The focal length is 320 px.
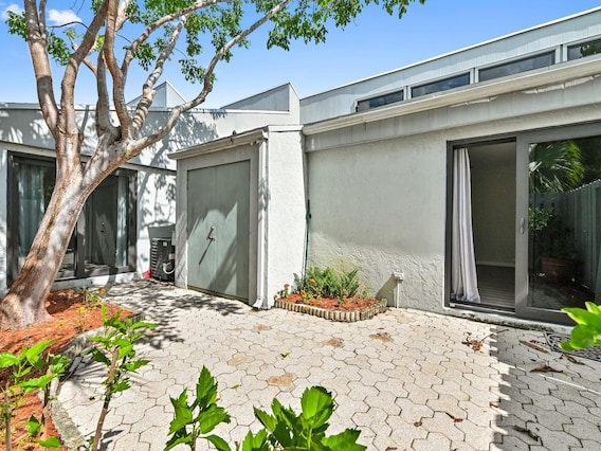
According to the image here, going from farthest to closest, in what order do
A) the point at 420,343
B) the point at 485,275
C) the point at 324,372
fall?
the point at 485,275 → the point at 420,343 → the point at 324,372

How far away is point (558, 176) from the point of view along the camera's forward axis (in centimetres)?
434

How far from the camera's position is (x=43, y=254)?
14.0 feet

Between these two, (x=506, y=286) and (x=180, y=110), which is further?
(x=506, y=286)

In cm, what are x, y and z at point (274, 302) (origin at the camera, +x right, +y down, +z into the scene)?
(-46, 136, 568)

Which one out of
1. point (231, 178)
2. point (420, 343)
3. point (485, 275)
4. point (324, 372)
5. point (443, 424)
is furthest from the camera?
point (485, 275)

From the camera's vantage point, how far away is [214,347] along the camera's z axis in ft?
12.9

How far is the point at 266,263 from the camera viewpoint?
221 inches

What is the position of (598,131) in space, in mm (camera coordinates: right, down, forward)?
(3755, -1181, 4028)

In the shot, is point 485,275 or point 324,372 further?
point 485,275

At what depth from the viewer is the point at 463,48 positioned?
949 cm

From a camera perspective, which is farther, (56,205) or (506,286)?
(506,286)

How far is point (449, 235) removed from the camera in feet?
16.5

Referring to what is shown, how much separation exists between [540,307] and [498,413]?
8.46 feet

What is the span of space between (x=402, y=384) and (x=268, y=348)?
1.61 meters

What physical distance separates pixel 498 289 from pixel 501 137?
324cm

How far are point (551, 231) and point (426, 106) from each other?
2527 mm

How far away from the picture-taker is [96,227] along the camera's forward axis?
775cm

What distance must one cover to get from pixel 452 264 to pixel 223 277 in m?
4.18

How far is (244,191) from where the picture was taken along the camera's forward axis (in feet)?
19.7

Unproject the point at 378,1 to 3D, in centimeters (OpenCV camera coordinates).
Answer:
(140, -404, 579)

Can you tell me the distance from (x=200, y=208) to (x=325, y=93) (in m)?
8.12

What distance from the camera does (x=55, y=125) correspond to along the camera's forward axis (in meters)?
4.51
